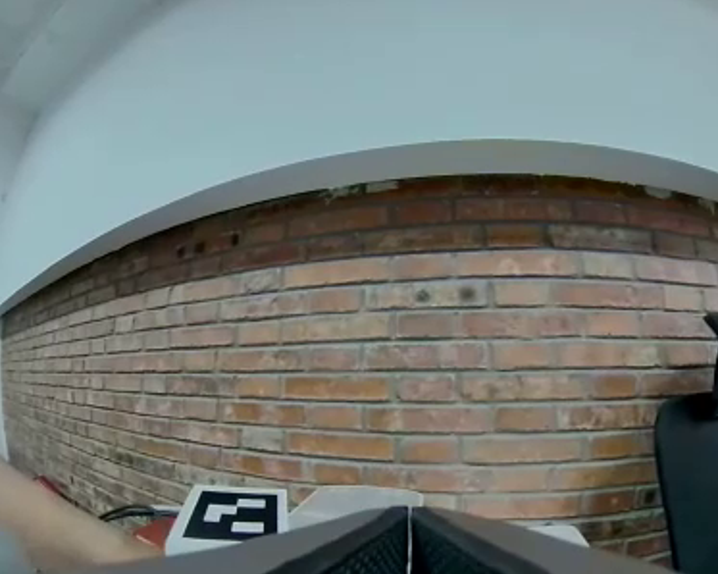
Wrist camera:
Of the surface at (193, 397) and the surface at (370, 286), which is a longer way from the camera?
the surface at (193, 397)
What's the distance from my viewpoint to the surface at (387, 397)?
19.7 in
how far away is the surface at (491, 313) from the camera in this shot
18.8 in
Depth reading at the surface at (666, 291)?
14.8 in
Depth of the surface at (640, 210) from the viewer?
16.8 in
